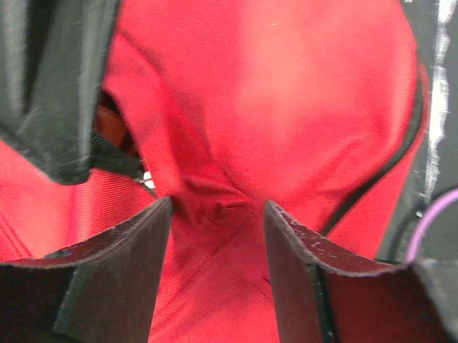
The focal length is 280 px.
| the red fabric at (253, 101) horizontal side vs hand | right |
